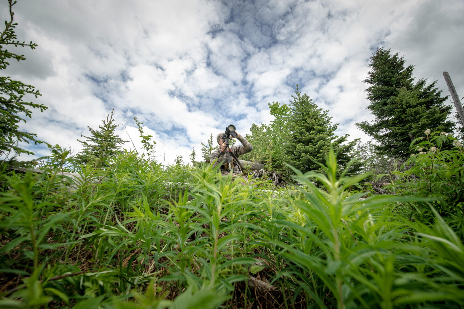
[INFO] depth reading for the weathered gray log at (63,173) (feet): 8.5
